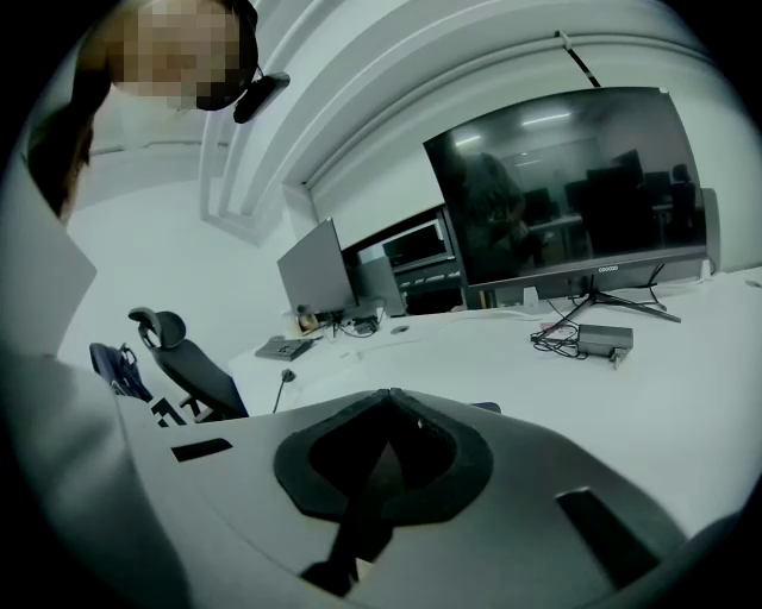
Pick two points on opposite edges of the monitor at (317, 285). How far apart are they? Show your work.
Physical span ≈ 35.5 cm
Edge pixels: (303, 238), (326, 312)
Span in the image = sqrt((326 - 303)^2 + (312 - 238)^2) = 77 px
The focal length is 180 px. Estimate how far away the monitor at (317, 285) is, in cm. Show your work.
Depth = focal length * physical span / span in the image = 180 * 35.5 / 77 = 83.0 cm
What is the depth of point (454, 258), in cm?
82.7
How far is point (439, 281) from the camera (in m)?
0.93
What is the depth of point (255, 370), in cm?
62.0
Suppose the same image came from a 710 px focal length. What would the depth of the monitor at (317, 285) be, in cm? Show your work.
Depth = focal length * physical span / span in the image = 710 * 35.5 / 77 = 327.3 cm
